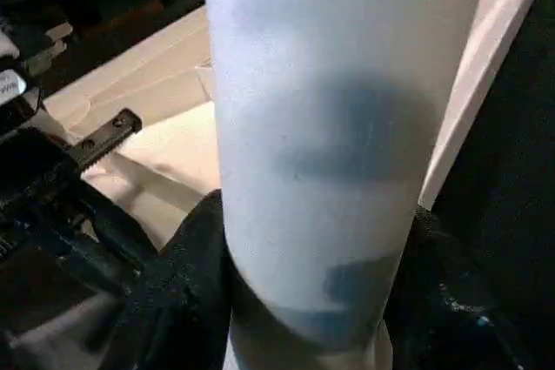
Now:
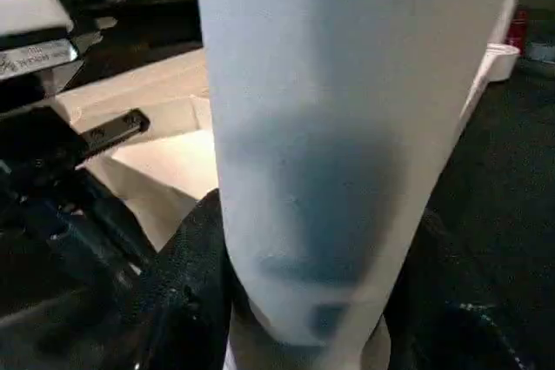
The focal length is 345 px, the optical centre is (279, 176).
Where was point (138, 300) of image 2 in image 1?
on the gripper
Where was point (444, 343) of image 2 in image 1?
on the gripper
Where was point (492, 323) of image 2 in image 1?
on the gripper
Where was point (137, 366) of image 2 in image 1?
on the gripper
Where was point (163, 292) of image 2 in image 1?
on the gripper
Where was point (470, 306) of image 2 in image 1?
on the gripper
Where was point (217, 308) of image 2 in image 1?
on the gripper
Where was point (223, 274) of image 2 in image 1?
on the gripper
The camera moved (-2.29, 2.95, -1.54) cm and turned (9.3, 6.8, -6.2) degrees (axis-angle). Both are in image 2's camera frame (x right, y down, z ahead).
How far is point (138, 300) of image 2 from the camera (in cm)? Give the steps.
Match in image 1: it moves with the camera, so can't triangulate
Depth: about 5.9 cm
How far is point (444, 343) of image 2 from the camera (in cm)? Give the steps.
Match in image 1: it moves with the camera, so can't triangulate
Depth: about 6.2 cm
